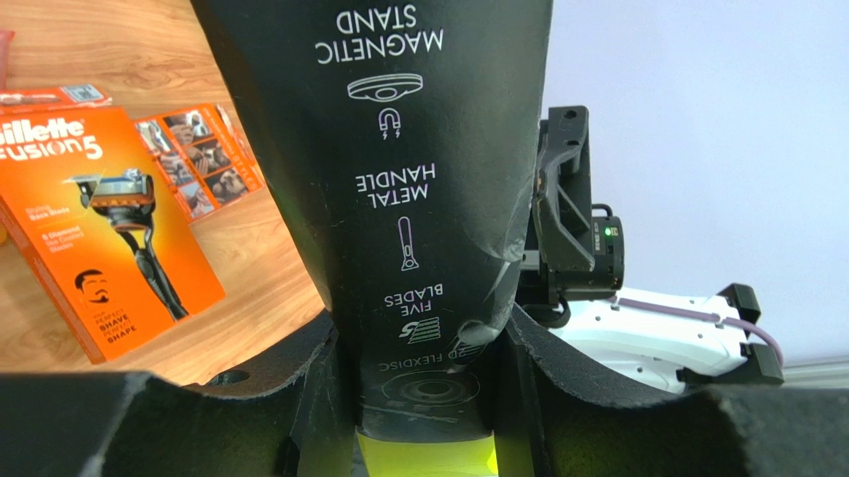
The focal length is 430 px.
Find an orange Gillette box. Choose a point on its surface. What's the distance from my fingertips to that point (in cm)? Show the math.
Where the fingertips would meet: pixel (428, 297), depth ≈ 14.9 cm
Orange Gillette box: pixel (93, 217), depth ≈ 30.7 cm
Forward = object depth - fingertip depth = 30.7 - 14.9 = 15.8 cm
Right of the fingertips ≈ -24.3 cm
Down from the fingertips ≈ -3.7 cm
Total distance = √(forward² + right² + down²) = √(15.8² + (-24.3)² + (-3.7)²) = 29.2 cm
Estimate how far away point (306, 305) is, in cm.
49.7
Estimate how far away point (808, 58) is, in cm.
53.9
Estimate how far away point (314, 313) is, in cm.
50.4
